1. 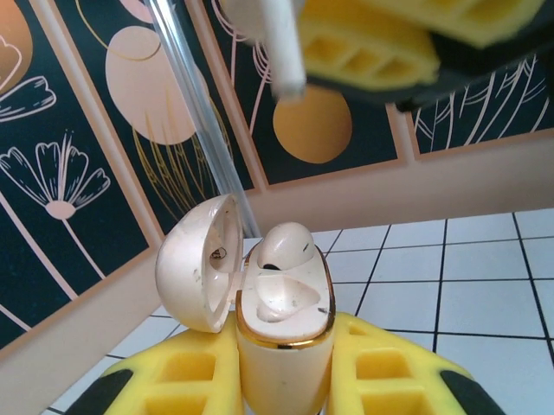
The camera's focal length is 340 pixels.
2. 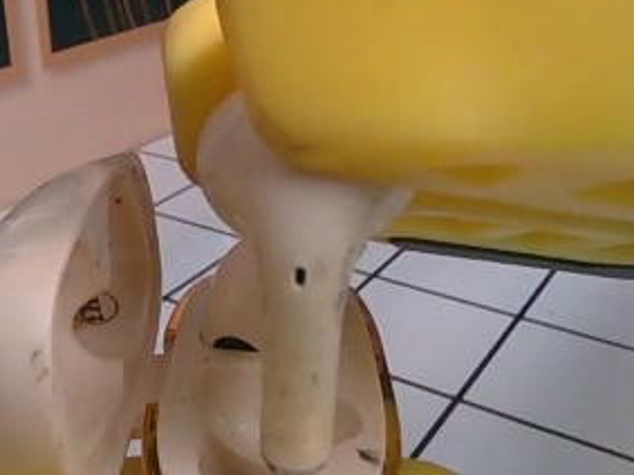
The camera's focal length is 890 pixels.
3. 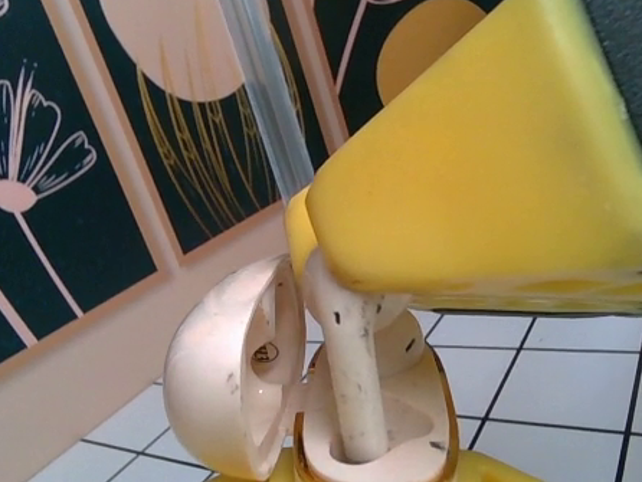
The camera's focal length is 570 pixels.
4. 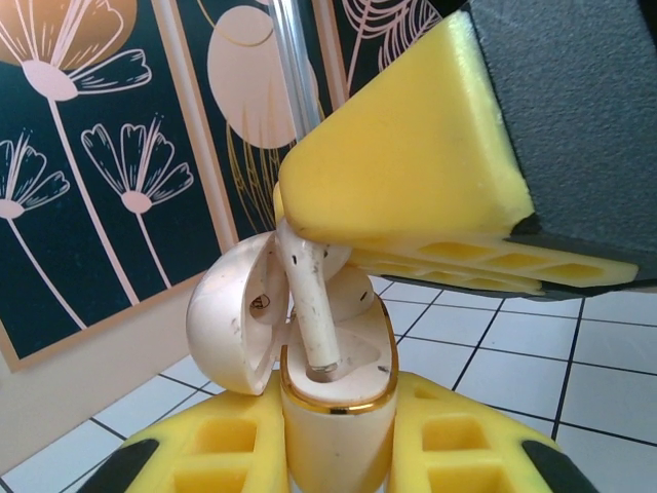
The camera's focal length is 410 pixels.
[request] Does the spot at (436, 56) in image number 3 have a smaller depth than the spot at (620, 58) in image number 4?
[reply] No.
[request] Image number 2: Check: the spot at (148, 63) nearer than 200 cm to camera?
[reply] Yes.
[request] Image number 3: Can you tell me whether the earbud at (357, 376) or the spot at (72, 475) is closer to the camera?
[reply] The earbud at (357, 376).
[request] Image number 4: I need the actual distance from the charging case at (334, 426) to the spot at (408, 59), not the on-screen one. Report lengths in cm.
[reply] 5.9 cm.
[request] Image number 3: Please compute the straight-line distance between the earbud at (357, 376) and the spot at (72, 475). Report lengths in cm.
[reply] 54.8 cm.
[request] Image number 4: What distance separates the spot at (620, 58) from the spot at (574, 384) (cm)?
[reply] 43.3 cm.
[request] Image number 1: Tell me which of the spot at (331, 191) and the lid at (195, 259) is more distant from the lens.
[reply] The spot at (331, 191).
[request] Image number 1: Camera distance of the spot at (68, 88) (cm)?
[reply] 57.5 cm.
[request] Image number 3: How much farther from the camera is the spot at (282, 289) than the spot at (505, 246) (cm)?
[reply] 3.3 cm.
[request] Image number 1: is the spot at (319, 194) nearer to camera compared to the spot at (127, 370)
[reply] No.
